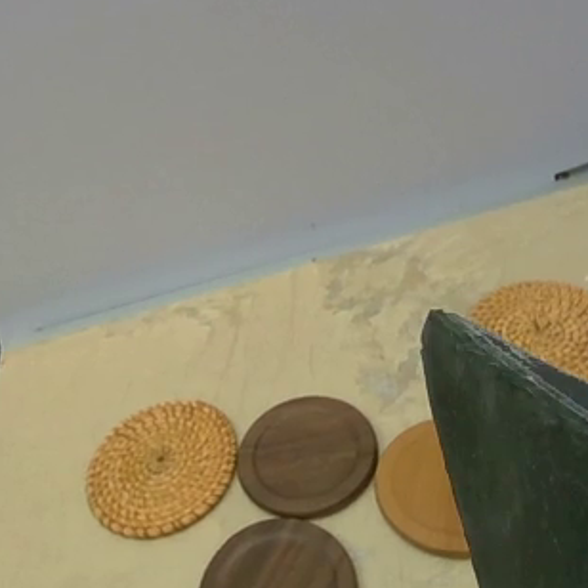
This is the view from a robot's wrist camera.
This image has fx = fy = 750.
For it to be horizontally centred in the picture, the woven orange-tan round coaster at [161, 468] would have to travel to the right.
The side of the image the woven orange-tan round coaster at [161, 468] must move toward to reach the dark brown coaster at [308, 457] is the right.
